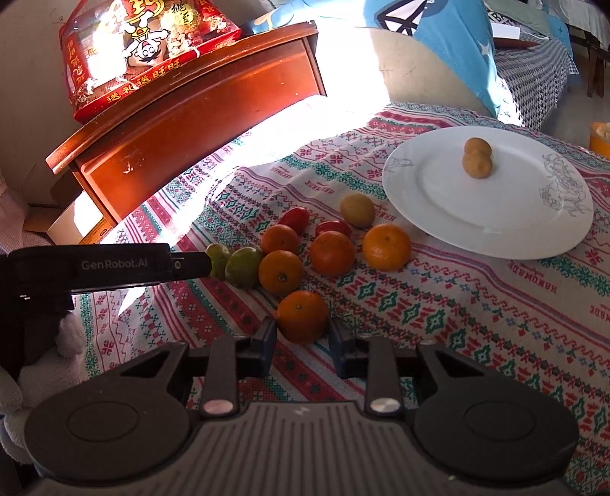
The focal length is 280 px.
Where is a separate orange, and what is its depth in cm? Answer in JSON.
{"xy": [386, 245], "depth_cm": 17.7}
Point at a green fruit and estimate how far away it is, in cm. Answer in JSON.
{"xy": [240, 271], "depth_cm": 20.4}
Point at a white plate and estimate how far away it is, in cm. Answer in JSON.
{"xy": [532, 209], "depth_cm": 17.2}
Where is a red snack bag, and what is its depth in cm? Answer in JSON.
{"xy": [117, 45], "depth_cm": 35.6}
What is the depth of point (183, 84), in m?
0.34
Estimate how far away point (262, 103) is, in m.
0.43
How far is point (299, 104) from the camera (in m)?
0.46
